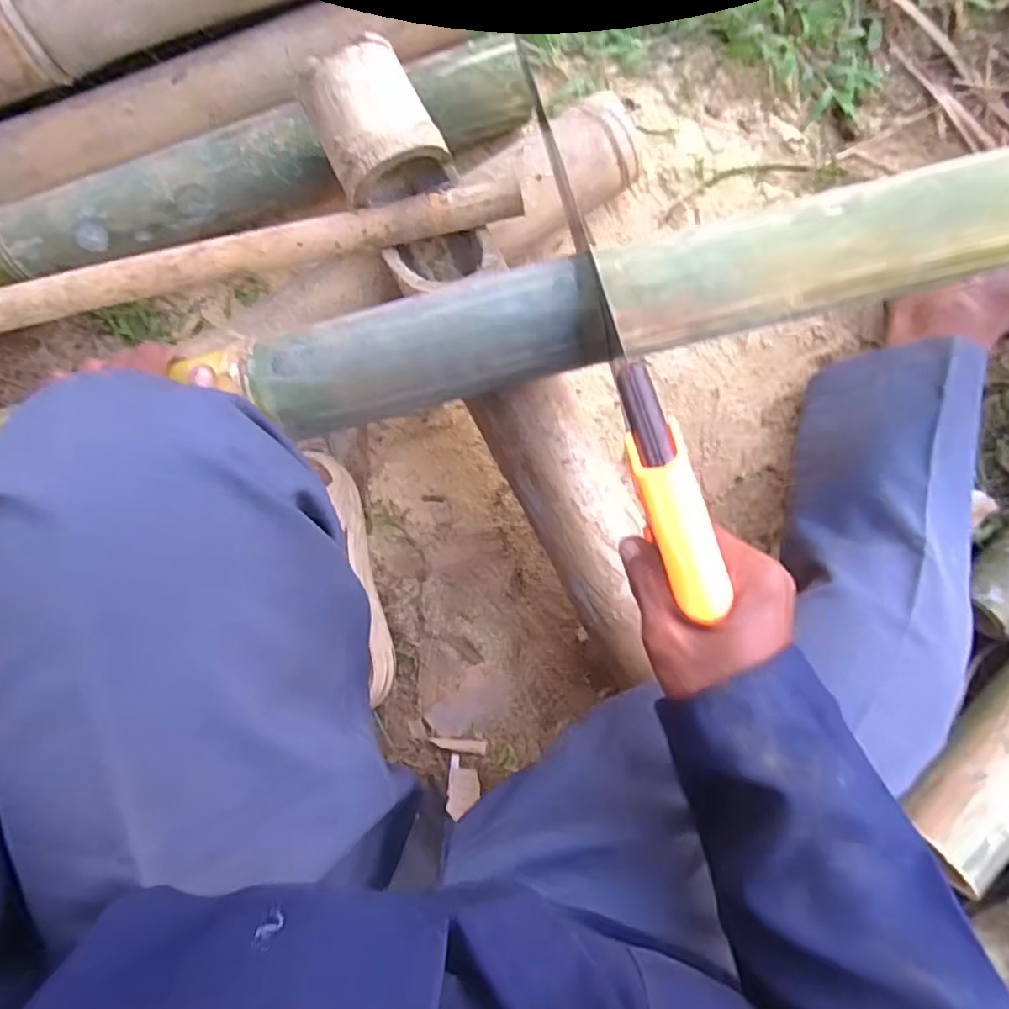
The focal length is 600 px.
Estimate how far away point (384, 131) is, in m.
0.45
